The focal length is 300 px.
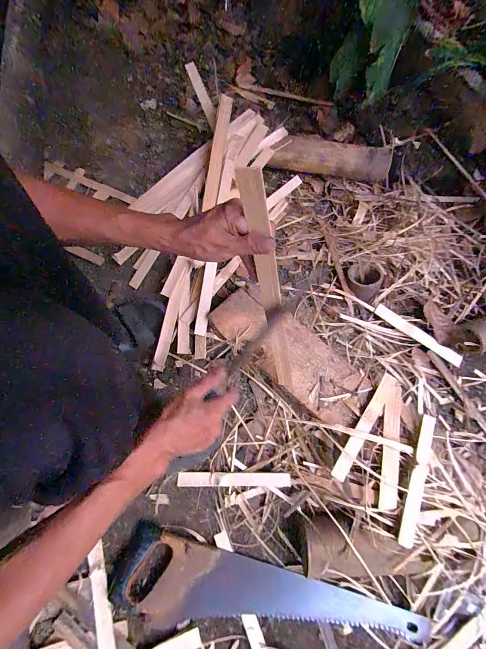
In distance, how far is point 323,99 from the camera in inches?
31.55

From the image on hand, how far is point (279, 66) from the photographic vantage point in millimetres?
742

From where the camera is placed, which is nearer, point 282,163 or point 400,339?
point 400,339

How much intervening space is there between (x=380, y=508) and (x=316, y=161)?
72.9cm

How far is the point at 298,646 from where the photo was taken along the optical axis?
478 millimetres

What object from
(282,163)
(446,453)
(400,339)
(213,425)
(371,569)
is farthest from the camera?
(282,163)

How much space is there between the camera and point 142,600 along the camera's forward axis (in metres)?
0.477

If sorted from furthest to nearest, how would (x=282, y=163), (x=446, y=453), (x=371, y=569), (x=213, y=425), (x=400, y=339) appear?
(x=282, y=163), (x=400, y=339), (x=446, y=453), (x=371, y=569), (x=213, y=425)

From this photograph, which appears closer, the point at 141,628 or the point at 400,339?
the point at 141,628

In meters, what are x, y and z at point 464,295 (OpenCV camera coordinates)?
(0.494, -0.065, 0.667)

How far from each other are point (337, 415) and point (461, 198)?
63.6cm

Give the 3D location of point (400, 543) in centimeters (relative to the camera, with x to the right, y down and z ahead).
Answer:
(24.6, 34.1, 46.8)

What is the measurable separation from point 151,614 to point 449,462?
21.61 inches

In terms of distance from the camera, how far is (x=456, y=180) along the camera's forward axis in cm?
73.9

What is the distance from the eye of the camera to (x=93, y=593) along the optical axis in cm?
48.9

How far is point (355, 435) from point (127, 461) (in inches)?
14.35

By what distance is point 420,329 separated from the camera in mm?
633

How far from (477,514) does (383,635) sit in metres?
0.247

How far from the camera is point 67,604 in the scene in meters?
0.482

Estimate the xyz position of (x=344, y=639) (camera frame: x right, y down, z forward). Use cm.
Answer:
(16.4, 50.7, 48.2)

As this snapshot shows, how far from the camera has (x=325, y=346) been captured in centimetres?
58.6

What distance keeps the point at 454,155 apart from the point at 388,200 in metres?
0.192

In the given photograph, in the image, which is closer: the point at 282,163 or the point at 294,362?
the point at 294,362
